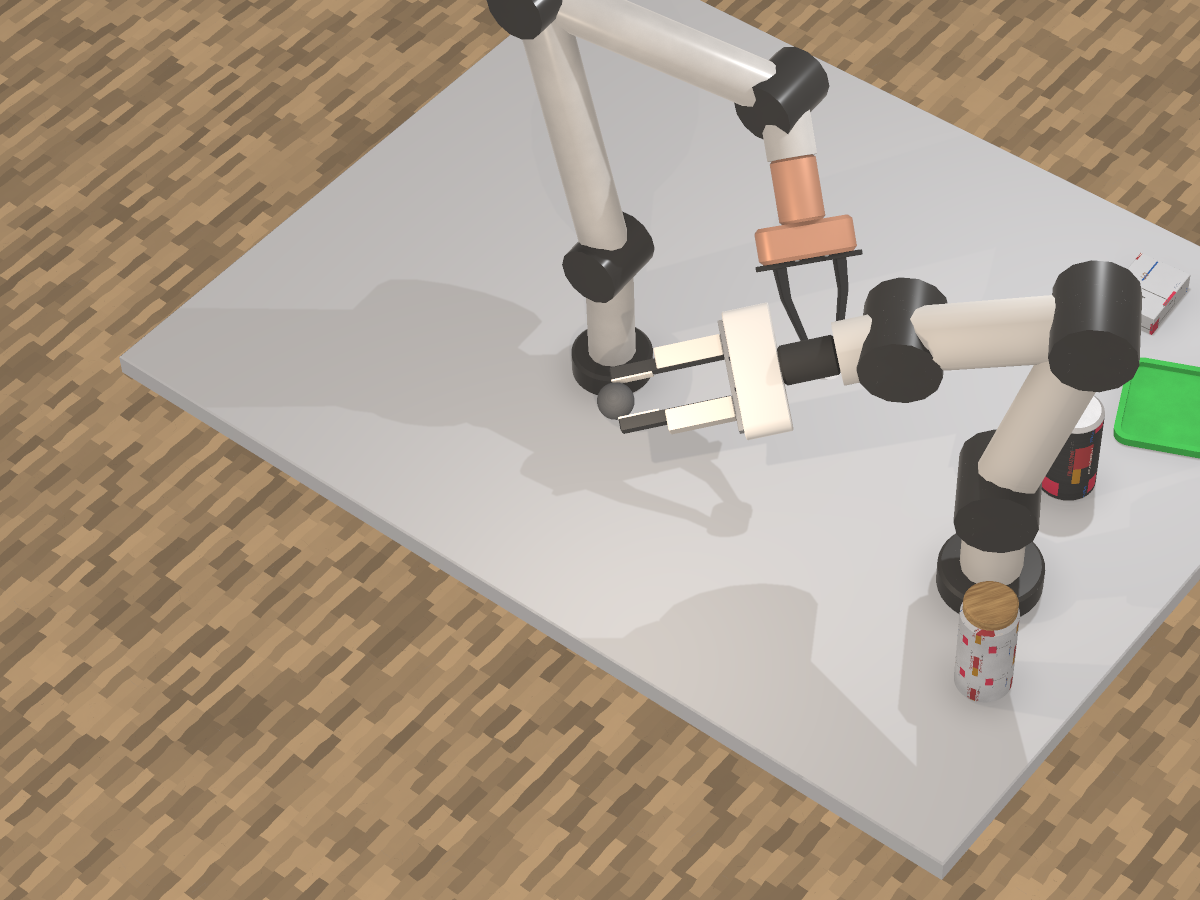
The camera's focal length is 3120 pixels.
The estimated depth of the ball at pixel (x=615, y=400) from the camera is eleven feet.
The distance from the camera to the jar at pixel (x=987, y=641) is eleven feet.
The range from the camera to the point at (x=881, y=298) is eleven feet.
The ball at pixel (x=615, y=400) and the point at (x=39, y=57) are seven feet apart.
